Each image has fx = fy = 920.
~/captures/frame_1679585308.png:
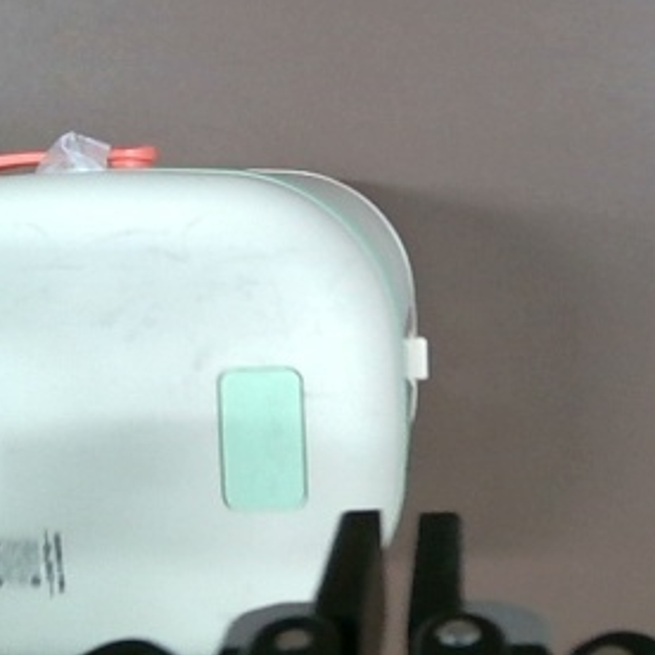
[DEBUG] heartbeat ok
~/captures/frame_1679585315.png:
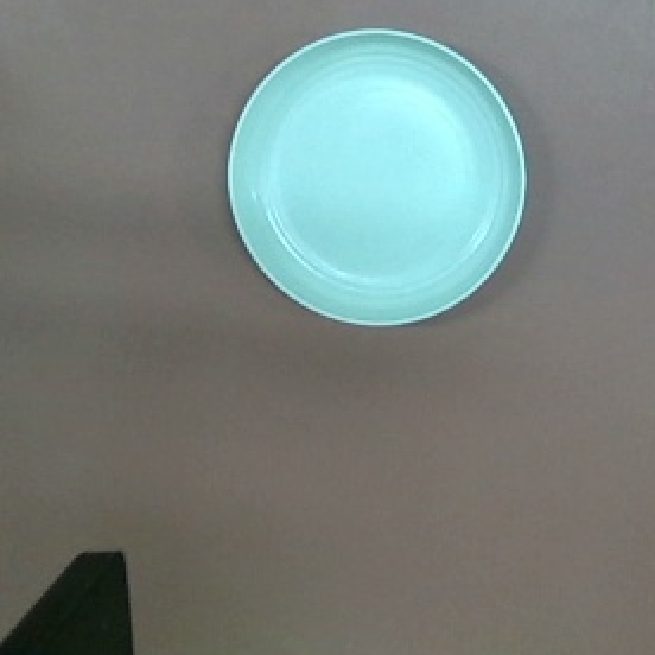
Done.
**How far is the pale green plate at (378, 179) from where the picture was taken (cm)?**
The depth of the pale green plate at (378, 179) is 62.2 cm.

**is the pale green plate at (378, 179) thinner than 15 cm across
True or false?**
false

